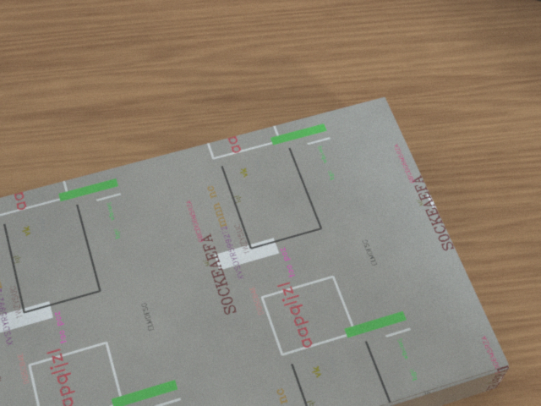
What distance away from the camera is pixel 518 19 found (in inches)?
19.66

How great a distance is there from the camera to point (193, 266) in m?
0.403

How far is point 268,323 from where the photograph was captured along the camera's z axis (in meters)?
0.392

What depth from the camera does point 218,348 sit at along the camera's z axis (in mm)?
386

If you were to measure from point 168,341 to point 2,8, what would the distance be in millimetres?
206

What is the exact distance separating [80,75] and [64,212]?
0.090 m

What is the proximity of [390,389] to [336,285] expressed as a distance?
0.047 meters

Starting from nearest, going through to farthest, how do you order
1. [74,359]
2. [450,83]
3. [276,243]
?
[74,359], [276,243], [450,83]

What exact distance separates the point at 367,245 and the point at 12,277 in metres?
0.142

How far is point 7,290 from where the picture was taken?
397mm

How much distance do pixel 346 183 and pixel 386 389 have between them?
91 mm

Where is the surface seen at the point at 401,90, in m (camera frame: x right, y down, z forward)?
(0.062, -0.053, 0.477)

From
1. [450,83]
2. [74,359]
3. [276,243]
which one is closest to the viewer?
[74,359]

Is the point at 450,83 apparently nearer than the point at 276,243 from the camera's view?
No

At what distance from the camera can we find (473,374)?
0.383m

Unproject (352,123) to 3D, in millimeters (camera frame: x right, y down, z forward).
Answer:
(35, -34, 438)

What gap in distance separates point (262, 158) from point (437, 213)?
0.077m

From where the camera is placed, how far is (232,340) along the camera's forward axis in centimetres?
38.8

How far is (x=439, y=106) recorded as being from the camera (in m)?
0.473

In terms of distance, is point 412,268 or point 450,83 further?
point 450,83

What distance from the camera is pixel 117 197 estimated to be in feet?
1.372

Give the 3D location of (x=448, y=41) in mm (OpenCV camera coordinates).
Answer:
(87, -79, 492)
